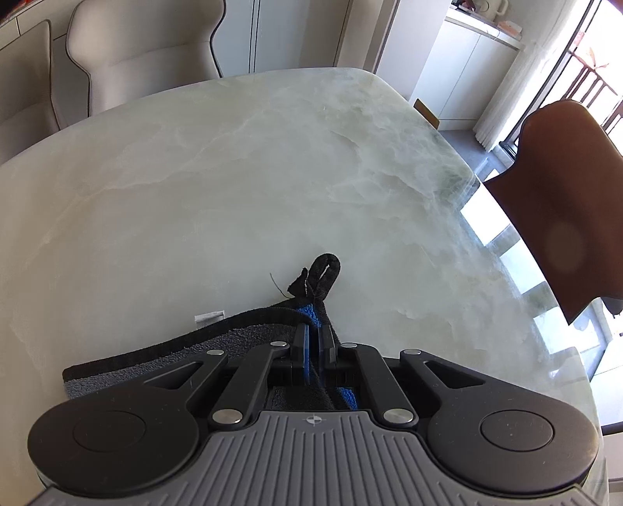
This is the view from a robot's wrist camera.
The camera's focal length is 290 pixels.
Question: need distance the marble table seen at (234, 175) to pixel (171, 123)
[metres]
Answer: 0.115 metres

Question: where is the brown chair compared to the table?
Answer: the brown chair is next to the table, on its right side.

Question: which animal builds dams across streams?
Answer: a beaver

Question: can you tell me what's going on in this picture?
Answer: a black gripper is over a dark cloth item with blue bits on a pale marble-look table, with chairs around it and white cabinets behind.

Question: Quick sanity check: the marble table seen at (234, 175) more than 0.6 metres out from the camera? Return a boolean.
Answer: False

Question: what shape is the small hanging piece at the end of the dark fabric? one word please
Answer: loop

